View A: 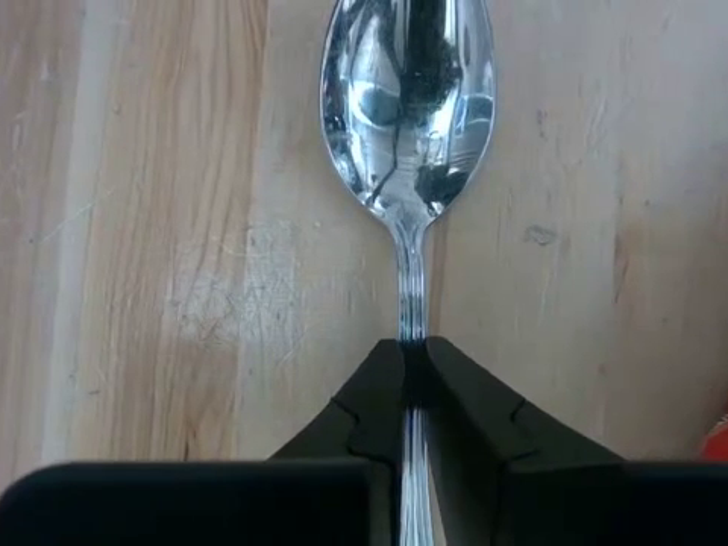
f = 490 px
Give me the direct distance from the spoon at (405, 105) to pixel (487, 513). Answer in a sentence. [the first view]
I get 0.080 m.

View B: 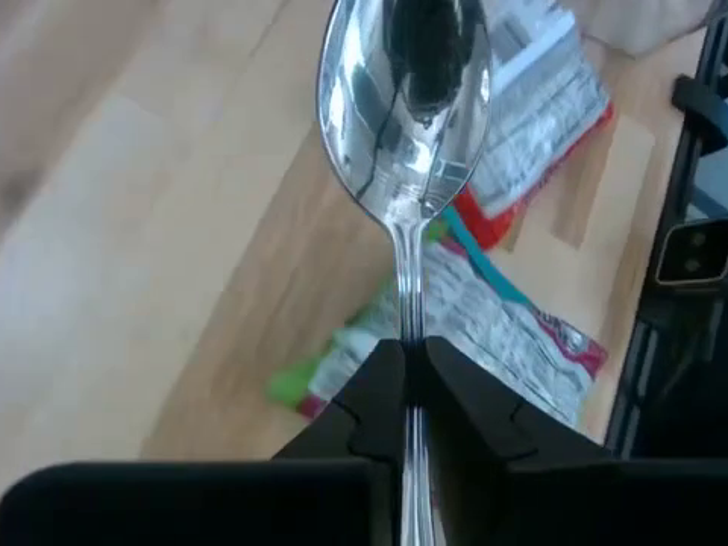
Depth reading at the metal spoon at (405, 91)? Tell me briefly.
Depth: 0.105 m.

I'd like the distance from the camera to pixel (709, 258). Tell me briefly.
Roughly 0.281 m from the viewpoint.

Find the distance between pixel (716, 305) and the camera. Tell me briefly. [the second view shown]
About 0.275 m from the camera.

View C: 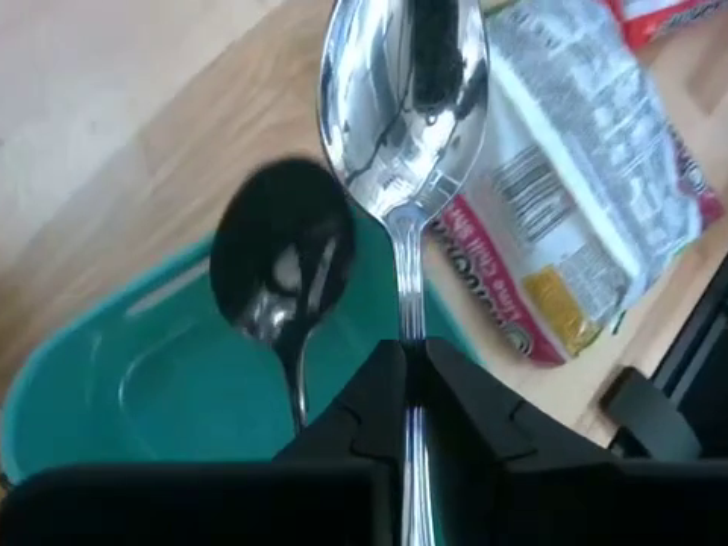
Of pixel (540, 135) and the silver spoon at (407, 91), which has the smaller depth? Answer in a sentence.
The nearer one is the silver spoon at (407, 91).

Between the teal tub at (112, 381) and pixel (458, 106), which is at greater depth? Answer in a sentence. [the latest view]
The farther one is the teal tub at (112, 381).

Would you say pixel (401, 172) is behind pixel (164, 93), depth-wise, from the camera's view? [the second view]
No

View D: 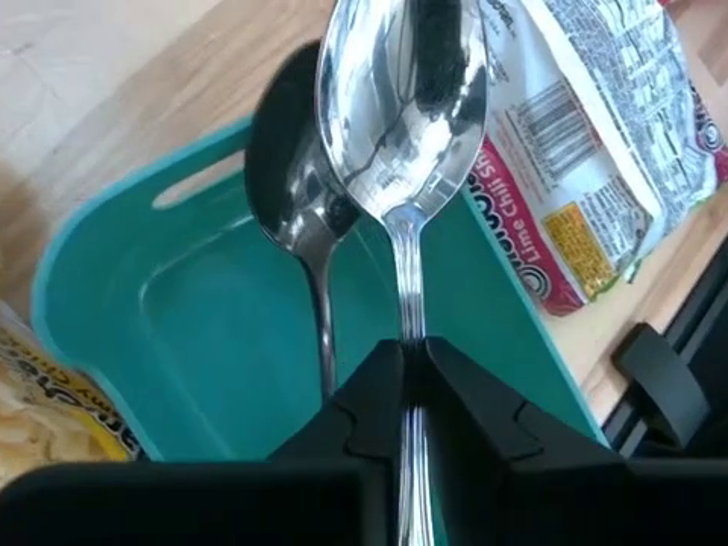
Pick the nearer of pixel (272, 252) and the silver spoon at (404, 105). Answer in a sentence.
That's the silver spoon at (404, 105).

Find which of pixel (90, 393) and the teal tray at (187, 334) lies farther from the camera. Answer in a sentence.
I'd go with the teal tray at (187, 334).

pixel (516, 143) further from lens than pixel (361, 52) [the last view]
Yes

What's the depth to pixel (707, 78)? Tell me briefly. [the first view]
0.118 m, roughly.

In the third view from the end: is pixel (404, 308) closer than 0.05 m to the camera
No

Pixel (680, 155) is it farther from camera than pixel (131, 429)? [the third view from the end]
Yes

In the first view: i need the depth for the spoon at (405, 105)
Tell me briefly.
Estimated at 0.106 m.

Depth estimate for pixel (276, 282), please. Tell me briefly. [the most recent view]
Approximately 0.173 m.

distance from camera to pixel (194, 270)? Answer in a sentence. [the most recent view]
I'd say 0.165 m.

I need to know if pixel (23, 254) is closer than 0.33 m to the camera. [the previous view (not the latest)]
Yes

